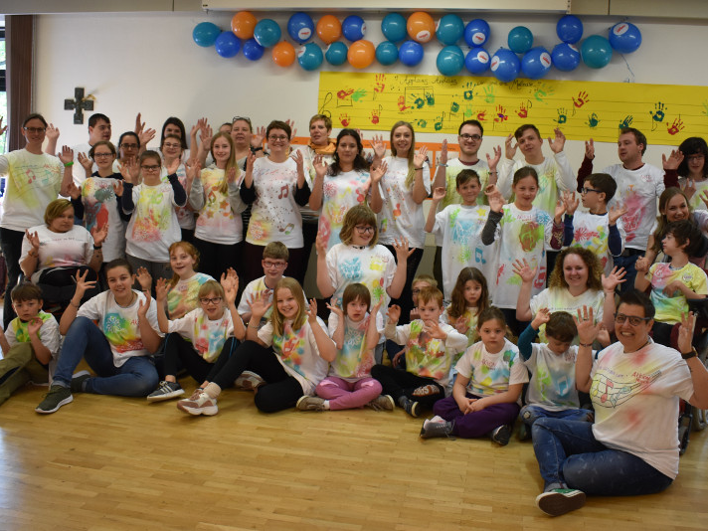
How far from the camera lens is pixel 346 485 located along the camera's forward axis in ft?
8.52

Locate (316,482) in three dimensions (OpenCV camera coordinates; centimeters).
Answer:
(-14, 83, 261)

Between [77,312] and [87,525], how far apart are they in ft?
5.55

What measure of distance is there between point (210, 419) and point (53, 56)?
14.6ft

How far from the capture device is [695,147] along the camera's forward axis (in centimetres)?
397

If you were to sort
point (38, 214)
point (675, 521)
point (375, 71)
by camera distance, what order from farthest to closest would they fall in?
1. point (375, 71)
2. point (38, 214)
3. point (675, 521)

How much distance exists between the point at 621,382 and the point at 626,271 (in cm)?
146

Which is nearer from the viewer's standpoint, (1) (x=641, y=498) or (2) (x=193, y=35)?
(1) (x=641, y=498)

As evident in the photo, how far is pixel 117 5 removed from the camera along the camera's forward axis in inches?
234

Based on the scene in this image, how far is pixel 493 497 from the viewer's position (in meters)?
2.54

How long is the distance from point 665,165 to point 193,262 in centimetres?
279

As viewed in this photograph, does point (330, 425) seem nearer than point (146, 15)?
Yes

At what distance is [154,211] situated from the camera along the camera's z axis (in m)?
4.14

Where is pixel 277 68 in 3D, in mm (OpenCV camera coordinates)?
(-631, -1637, 5655)

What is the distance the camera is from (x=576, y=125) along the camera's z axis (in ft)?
17.0

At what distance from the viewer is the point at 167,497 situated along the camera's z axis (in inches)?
96.2

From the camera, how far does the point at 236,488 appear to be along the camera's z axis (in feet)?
8.31

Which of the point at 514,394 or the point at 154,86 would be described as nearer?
the point at 514,394

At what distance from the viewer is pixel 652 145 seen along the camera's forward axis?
5.13 metres

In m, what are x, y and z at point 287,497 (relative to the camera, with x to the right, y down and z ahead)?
(-0.24, 0.84, 2.48)

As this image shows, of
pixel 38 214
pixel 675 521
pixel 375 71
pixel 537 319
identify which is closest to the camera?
pixel 675 521

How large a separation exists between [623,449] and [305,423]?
143 cm

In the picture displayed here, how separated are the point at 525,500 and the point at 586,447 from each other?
346 mm
